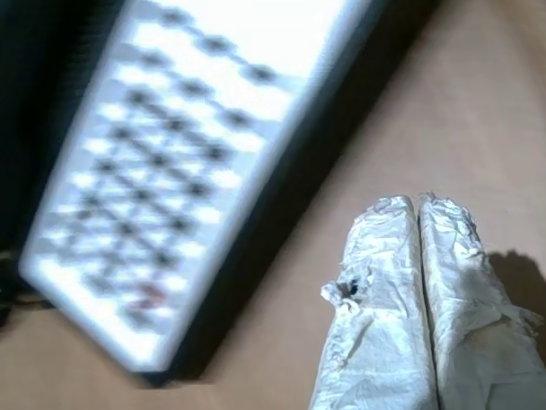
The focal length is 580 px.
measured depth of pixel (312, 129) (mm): 207
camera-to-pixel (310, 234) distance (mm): 241
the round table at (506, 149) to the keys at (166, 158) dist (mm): 128
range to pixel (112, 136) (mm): 240
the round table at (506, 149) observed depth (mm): 207
